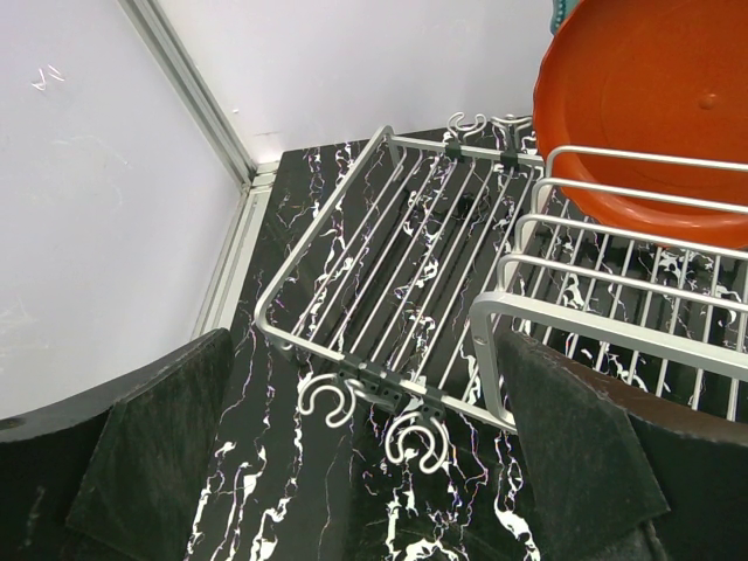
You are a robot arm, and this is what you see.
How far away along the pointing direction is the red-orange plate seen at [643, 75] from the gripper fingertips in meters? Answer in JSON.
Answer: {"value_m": 0.166}
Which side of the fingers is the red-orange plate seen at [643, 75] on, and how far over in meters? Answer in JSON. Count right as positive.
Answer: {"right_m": 0.147}
